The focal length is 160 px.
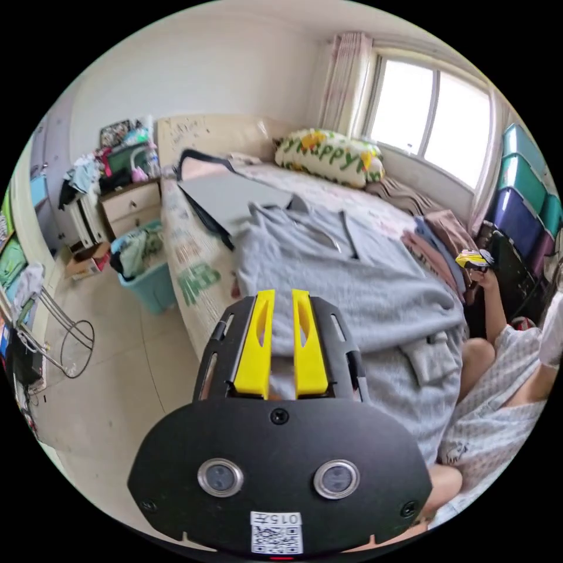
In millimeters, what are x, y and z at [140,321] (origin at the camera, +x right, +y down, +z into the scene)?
(-745, 177, 658)

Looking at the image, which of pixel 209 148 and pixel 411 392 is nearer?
pixel 411 392

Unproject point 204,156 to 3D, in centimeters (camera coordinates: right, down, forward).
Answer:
(-61.3, -101.8, 95.4)

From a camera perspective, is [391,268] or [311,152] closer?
[391,268]

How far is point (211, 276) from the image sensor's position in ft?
1.053

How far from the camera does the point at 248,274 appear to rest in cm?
28.3

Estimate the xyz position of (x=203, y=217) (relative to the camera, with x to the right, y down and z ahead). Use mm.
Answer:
(-263, -230, 483)

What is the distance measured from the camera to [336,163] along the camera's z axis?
3.770ft

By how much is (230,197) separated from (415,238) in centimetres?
79.5

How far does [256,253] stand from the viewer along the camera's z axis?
307 millimetres

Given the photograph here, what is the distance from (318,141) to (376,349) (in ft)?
5.679

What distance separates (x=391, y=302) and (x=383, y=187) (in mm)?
1457

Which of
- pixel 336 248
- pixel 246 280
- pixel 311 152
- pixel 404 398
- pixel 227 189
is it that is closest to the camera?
pixel 404 398

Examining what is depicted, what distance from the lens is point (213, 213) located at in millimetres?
495

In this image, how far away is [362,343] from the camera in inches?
8.52

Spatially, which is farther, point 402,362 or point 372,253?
point 372,253

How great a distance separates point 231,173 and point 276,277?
117.8 cm

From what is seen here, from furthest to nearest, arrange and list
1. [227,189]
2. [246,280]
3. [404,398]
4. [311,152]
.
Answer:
[311,152]
[227,189]
[246,280]
[404,398]

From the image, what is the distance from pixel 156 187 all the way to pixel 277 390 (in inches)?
60.22

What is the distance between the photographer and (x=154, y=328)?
65.4 centimetres

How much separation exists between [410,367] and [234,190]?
0.911 metres

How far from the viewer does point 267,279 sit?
294 mm

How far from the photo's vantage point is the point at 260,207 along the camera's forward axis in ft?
1.459
